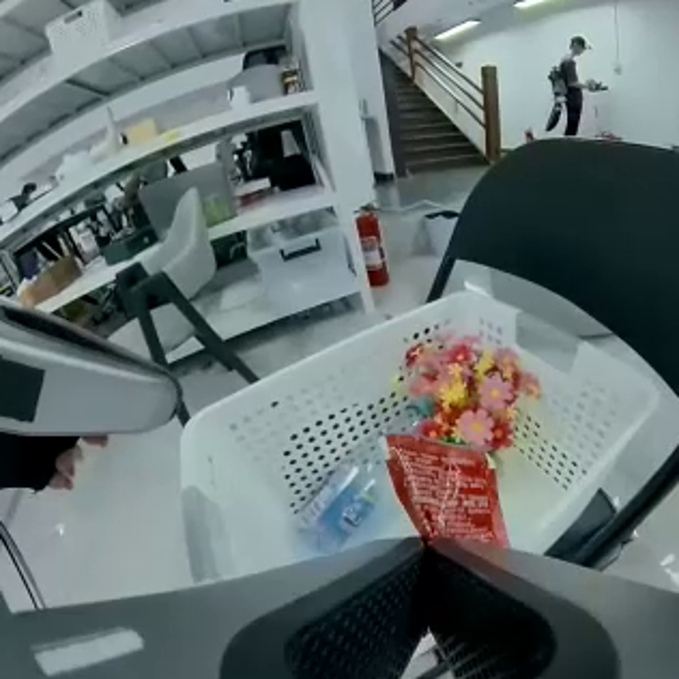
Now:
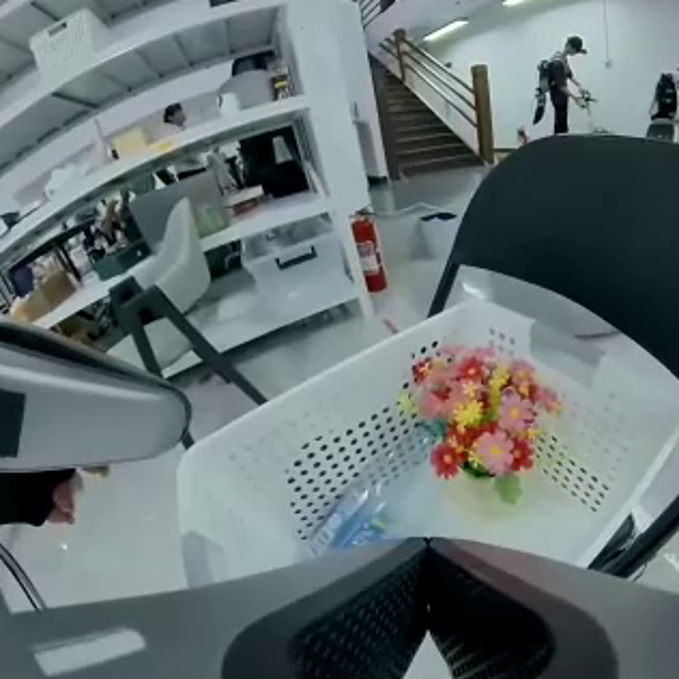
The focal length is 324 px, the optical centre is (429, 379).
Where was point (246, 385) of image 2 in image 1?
[247, 373]
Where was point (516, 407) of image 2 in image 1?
[497, 387]
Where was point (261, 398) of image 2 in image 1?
[260, 379]
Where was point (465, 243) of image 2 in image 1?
[461, 239]
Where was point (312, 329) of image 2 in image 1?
[314, 321]
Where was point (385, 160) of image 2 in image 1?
[392, 156]
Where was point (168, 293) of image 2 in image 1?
[175, 279]
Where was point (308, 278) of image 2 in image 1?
[311, 270]
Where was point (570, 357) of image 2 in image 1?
[557, 349]
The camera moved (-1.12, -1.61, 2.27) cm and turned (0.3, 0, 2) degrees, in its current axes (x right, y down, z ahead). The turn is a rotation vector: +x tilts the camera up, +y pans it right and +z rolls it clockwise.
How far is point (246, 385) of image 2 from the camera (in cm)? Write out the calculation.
Same point in image 1: (247, 373)
Lens distortion: too large to triangulate
Depth by eye ≈ 101.9 cm
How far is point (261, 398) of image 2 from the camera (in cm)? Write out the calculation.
Same point in image 1: (260, 379)
Lens distortion: too large to triangulate
Depth by eye ≈ 108.4 cm
